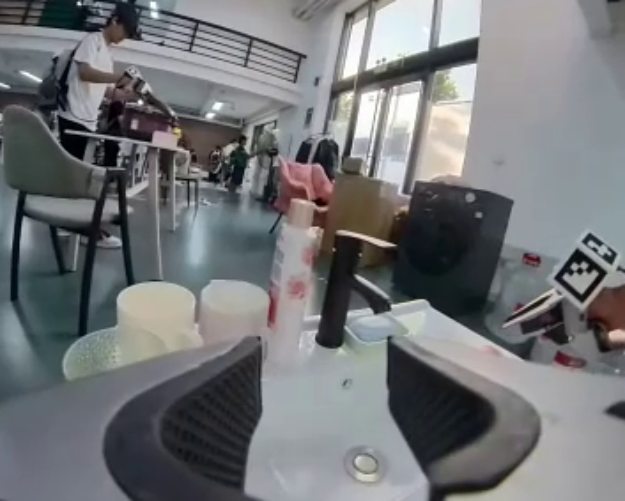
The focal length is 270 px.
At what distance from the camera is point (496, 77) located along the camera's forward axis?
75.87 inches

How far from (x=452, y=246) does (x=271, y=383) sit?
169.8cm

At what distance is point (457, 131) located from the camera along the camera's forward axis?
2816 mm

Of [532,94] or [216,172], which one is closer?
[532,94]

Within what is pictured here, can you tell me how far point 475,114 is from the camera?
2200 millimetres

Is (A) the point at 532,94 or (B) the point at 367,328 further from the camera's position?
(A) the point at 532,94

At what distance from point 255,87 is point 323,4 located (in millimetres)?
2520

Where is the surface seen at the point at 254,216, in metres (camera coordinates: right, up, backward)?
(-0.842, 0.473, -3.780)

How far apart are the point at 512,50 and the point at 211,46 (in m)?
5.73

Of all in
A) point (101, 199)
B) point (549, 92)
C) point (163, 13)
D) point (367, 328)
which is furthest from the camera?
point (163, 13)

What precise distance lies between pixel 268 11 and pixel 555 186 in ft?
22.12

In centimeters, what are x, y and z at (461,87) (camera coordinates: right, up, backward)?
(188.2, 200.0, -267.9)

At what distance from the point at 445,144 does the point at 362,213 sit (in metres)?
1.72

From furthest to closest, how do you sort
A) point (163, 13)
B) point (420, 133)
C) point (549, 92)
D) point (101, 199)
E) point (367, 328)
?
point (163, 13) → point (420, 133) → point (549, 92) → point (101, 199) → point (367, 328)

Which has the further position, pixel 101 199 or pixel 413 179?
pixel 413 179

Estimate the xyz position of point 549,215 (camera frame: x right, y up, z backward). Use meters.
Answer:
(1.927, 0.220, -1.722)

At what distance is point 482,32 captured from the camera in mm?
1940

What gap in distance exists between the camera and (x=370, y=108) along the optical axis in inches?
163.35

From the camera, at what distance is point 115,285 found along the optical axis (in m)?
1.26

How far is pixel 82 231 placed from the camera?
0.82 metres

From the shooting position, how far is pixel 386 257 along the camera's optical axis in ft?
8.44

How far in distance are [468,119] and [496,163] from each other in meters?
0.98

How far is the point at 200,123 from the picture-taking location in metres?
6.42
